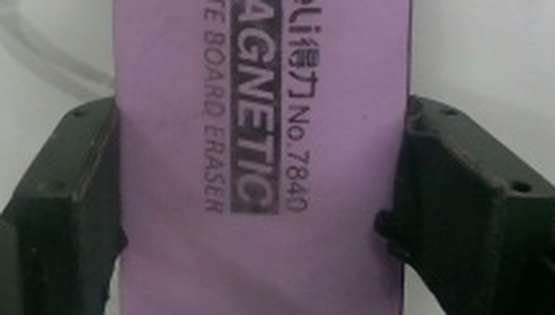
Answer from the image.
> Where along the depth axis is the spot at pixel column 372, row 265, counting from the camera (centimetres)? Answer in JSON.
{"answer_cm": 10.1}
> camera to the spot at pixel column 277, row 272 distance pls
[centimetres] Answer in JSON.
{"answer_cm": 10.1}
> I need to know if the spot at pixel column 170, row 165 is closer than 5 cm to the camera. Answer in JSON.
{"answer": false}
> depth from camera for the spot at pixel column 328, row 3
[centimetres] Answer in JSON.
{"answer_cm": 8.9}
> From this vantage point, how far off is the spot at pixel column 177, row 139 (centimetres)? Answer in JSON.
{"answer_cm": 9.3}
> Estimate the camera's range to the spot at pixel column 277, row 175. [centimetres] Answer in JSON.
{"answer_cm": 9.6}
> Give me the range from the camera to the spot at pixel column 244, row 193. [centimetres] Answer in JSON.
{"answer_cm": 9.6}
